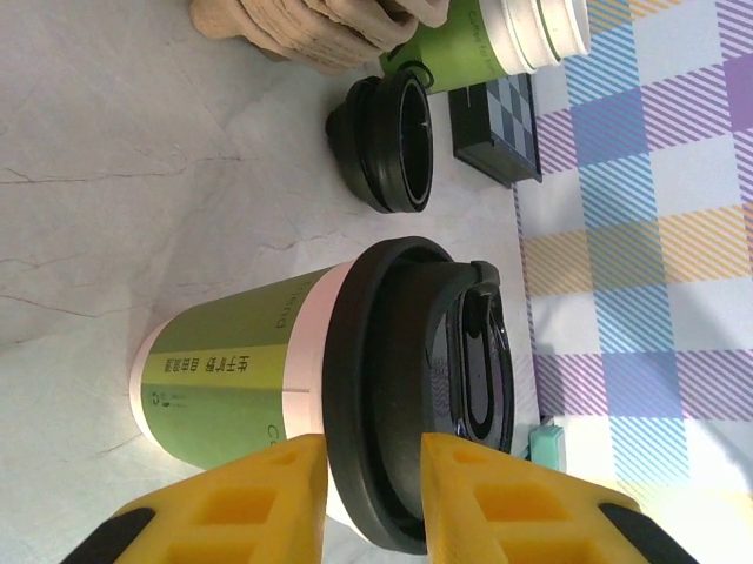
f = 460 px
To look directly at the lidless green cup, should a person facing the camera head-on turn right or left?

Left

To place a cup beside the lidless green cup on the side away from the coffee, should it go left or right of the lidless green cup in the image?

Right

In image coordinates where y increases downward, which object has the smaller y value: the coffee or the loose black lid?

The loose black lid

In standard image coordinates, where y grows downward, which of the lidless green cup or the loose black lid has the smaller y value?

The lidless green cup

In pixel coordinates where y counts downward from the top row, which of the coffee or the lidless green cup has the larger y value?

The coffee

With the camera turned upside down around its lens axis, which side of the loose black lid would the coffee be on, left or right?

Right

